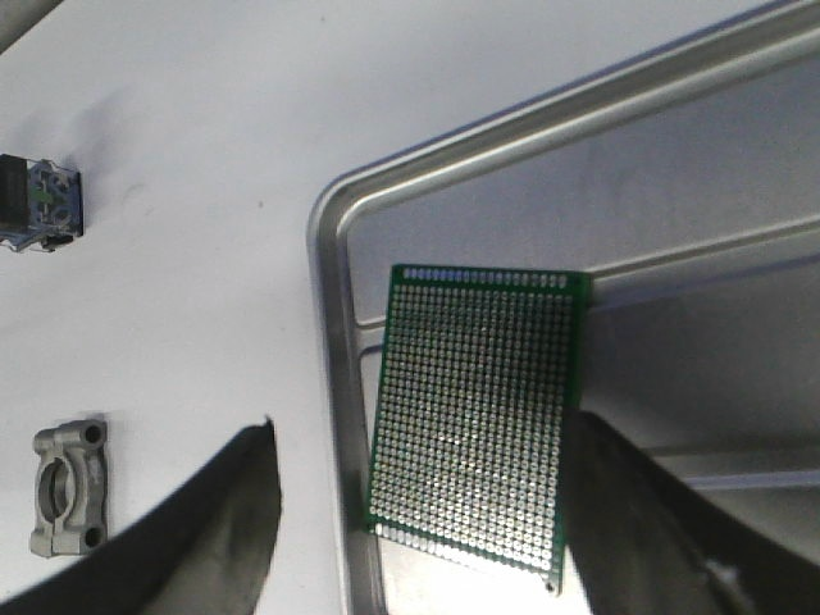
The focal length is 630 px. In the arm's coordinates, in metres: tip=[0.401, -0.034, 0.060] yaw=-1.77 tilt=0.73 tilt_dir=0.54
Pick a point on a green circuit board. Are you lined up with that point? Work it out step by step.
Green circuit board: at (479, 381)
Where the gripper would land if lowered straight down: (533, 443)
Gap right in the image ≈ -0.013 m
Gap up in the image ≈ 0.016 m
Image right, in the arm's axes = (cos(yaw), sin(yaw)) = (cos(-1.77), sin(-1.77)) = (-0.198, -0.980)
Image up, in the arm's axes = (-sin(yaw), cos(yaw)) = (0.980, -0.198)
Move = gap right * image right + gap up * image up = -0.013 * (-0.198, -0.980) + 0.016 * (0.980, -0.198) = (0.018, 0.010) m
Target = tip + move = (0.401, -0.034) + (0.018, 0.010) = (0.419, -0.024) m
Distance to move = sqrt(0.018^2 + 0.010^2) = 0.021 m
Lined up (within 0.02 m)? 0.021 >= 0.02, so no
